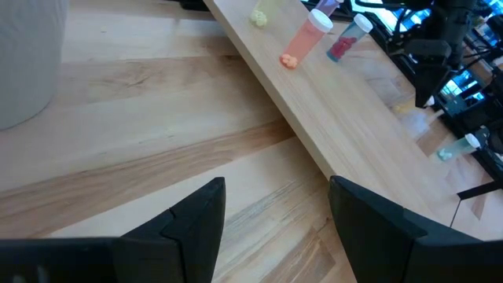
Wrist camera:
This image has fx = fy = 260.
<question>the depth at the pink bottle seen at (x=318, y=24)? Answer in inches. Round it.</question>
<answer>10</answer>
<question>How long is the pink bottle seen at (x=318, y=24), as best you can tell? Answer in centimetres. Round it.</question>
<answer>6</answer>
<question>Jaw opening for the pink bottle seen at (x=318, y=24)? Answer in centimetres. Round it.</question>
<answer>2</answer>
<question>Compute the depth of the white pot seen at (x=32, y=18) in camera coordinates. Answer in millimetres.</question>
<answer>129</answer>
